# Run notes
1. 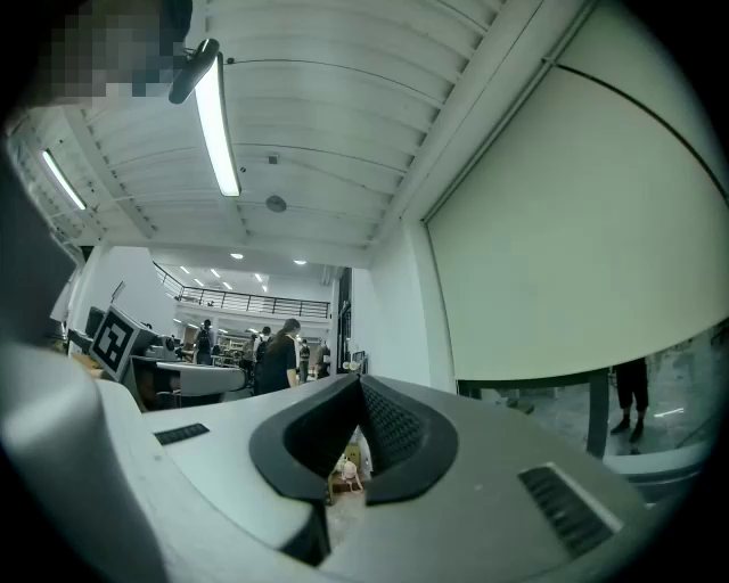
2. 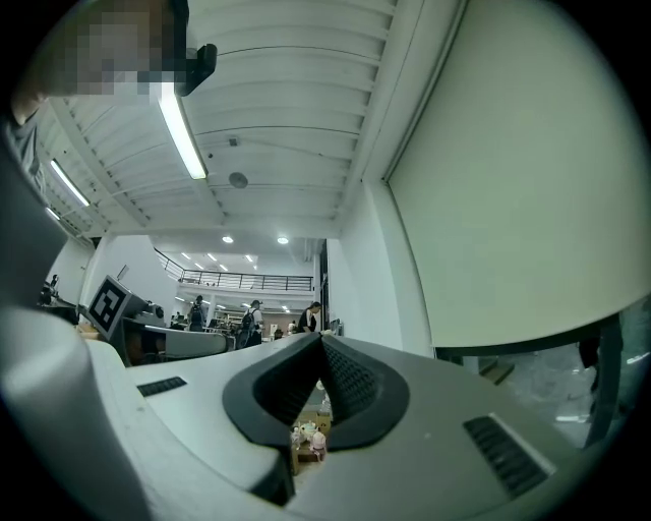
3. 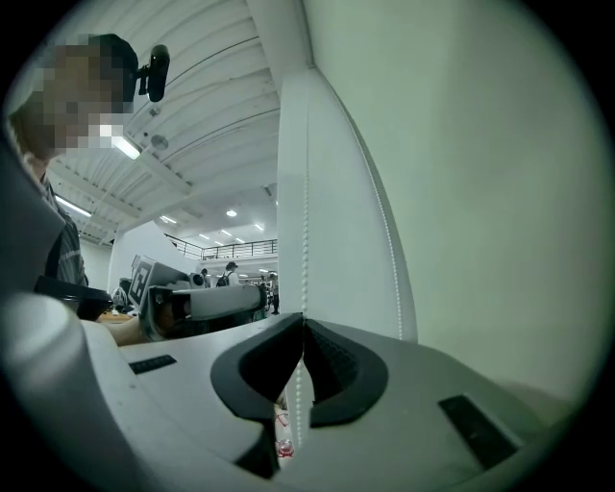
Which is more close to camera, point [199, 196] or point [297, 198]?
point [297, 198]
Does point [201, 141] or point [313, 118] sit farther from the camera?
point [201, 141]
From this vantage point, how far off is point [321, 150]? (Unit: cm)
approximately 31 cm
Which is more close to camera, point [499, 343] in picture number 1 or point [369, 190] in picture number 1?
point [499, 343] in picture number 1
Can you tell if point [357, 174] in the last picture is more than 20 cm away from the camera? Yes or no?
yes
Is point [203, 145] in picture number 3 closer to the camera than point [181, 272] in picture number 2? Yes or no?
yes
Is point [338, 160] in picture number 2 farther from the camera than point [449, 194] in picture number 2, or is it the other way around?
point [338, 160] in picture number 2
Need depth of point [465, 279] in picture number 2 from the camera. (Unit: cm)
approximately 56 cm
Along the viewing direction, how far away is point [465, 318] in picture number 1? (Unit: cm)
approximately 102 cm
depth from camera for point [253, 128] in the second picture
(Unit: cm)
approximately 104 cm
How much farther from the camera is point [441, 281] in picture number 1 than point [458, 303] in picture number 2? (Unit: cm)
69 cm
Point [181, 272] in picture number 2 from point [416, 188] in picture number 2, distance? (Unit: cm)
approximately 557 cm
